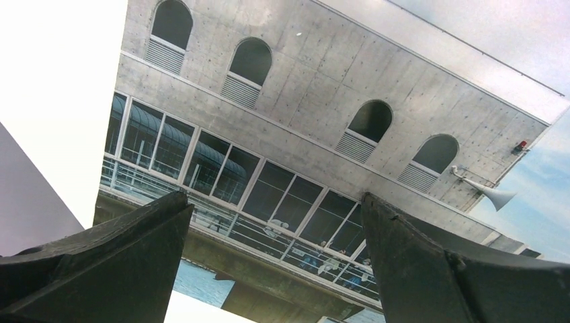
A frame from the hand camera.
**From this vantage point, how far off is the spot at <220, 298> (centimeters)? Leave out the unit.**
20.6

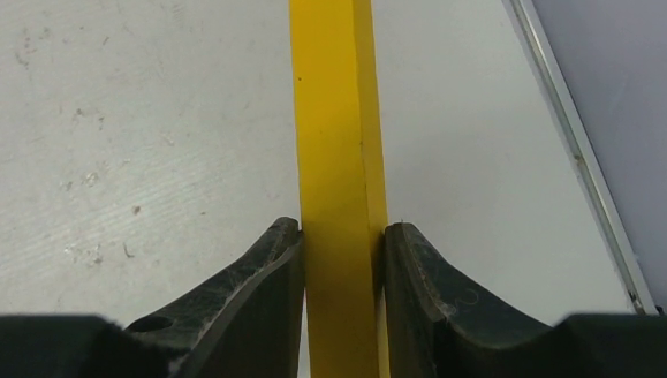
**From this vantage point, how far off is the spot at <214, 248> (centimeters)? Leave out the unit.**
34.9

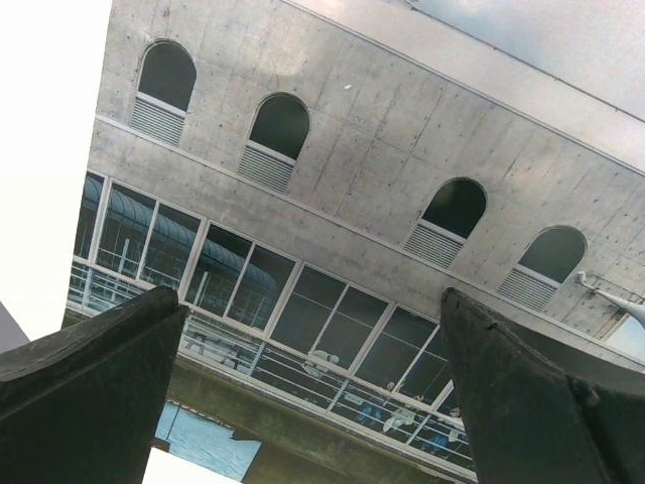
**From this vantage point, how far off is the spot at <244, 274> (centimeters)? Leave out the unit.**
16.2

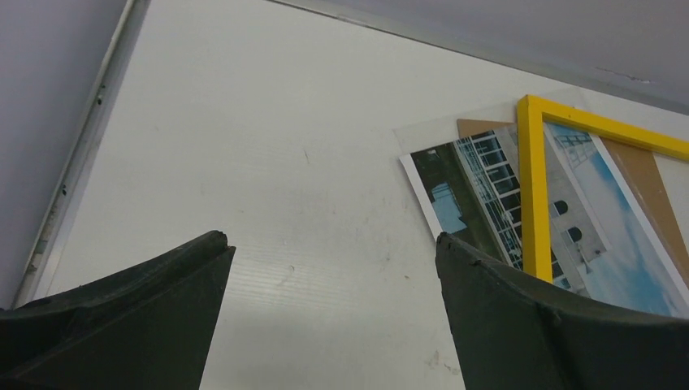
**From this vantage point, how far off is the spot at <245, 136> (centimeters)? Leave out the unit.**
35.9

